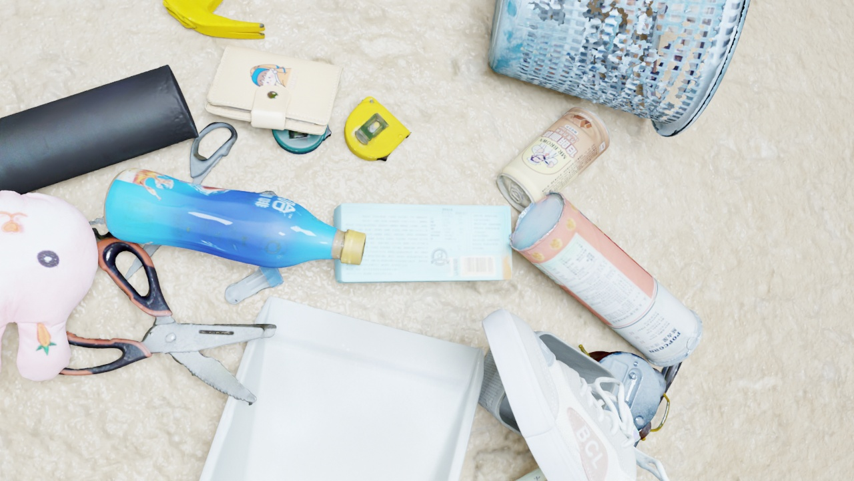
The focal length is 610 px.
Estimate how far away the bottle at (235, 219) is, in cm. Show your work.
Endpoints: (104, 200), (364, 250)
True size ≈ 23.3 cm
Size in pixels = sqrt((364 - 104)^2 + (250 - 200)^2) = 265 px
Distance from the camera = focal length * true size / size in pixels = 610 * 23.3 / 265 = 53.6 cm
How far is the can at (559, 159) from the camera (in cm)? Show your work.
Endpoints: (507, 201), (601, 120)
True size ≈ 13.0 cm
Size in pixels = sqrt((601 - 507)^2 + (201 - 120)^2) = 124 px
Distance from the camera = focal length * true size / size in pixels = 610 * 13.0 / 124 = 64.0 cm
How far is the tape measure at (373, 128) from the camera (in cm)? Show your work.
Endpoints: (350, 113), (392, 152)
True size ≈ 5.7 cm
Size in pixels = sqrt((392 - 350)^2 + (152 - 113)^2) = 57 px
Distance from the camera = focal length * true size / size in pixels = 610 * 5.7 / 57 = 61.0 cm
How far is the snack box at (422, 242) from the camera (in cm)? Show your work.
Endpoints: (333, 225), (511, 225)
True size ≈ 17.6 cm
Size in pixels = 511 - 333 = 178 px
Distance from the camera = focal length * true size / size in pixels = 610 * 17.6 / 178 = 60.3 cm
